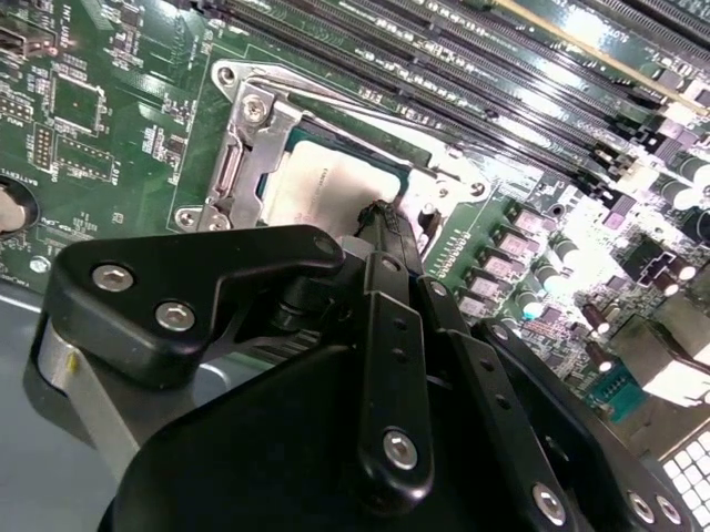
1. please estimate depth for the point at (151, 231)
About 17.4 cm.
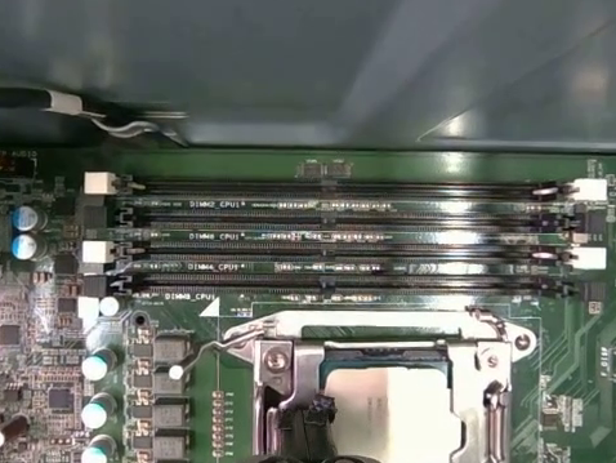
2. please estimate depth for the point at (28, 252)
About 15.5 cm.
